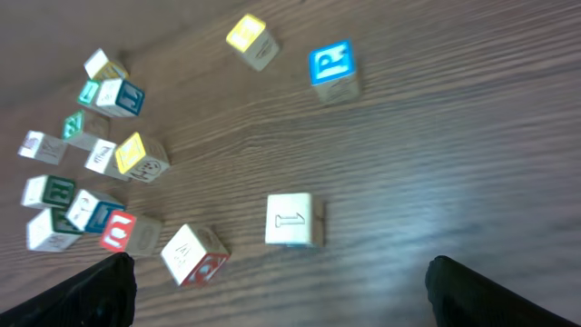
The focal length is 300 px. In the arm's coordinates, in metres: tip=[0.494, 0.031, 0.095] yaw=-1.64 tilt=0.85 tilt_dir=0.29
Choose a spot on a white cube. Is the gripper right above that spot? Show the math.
White cube: at (292, 219)
Going straight down, the gripper lands at: (349, 270)
Gap right in the picture ≈ -0.027 m
Gap up in the picture ≈ 0.029 m
Picture right, in the arm's axes = (cos(yaw), sin(yaw)) = (cos(-1.64), sin(-1.64)) = (-0.069, -0.998)
Picture up, in the arm's axes = (-sin(yaw), cos(yaw)) = (0.998, -0.069)
Move = gap right × picture right + gap up × picture up = -0.027 × (-0.069, -0.998) + 0.029 × (0.998, -0.069) = (0.031, 0.025) m
Target = tip + move = (0.494, 0.031) + (0.031, 0.025) = (0.525, 0.056) m
Distance to move = √(0.031² + 0.025²) = 0.040 m
Lined up (within 0.02 m)? 0.040 ≥ 0.02, so no
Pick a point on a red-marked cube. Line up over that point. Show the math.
Red-marked cube: at (119, 231)
Going straight down, the gripper lands at: (349, 270)
Gap right in the picture ≈ -0.177 m
Gap up in the picture ≈ 0.028 m
Picture right, in the arm's axes = (cos(yaw), sin(yaw)) = (cos(-1.64), sin(-1.64)) = (-0.069, -0.998)
Picture up, in the arm's axes = (-sin(yaw), cos(yaw)) = (0.998, -0.069)
Move = gap right × picture right + gap up × picture up = -0.177 × (-0.069, -0.998) + 0.028 × (0.998, -0.069) = (0.040, 0.175) m
Target = tip + move = (0.494, 0.031) + (0.040, 0.175) = (0.534, 0.206) m
Distance to move = √(0.040² + 0.175²) = 0.180 m
Already lined up (within 0.02 m)? 0.180 ≥ 0.02, so no
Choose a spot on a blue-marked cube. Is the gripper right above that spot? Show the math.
Blue-marked cube: at (331, 66)
Going straight down, the gripper lands at: (349, 270)
Gap right in the picture ≈ 0.001 m
Gap up in the picture ≈ 0.132 m
Picture right, in the arm's axes = (cos(yaw), sin(yaw)) = (cos(-1.64), sin(-1.64)) = (-0.069, -0.998)
Picture up, in the arm's axes = (-sin(yaw), cos(yaw)) = (0.998, -0.069)
Move = gap right × picture right + gap up × picture up = 0.001 × (-0.069, -0.998) + 0.132 × (0.998, -0.069) = (0.132, -0.010) m
Target = tip + move = (0.494, 0.031) + (0.132, -0.010) = (0.626, 0.021) m
Distance to move = √(0.132² + (-0.010)²) = 0.132 m
Lined up (within 0.02 m)? 0.132 ≥ 0.02, so no
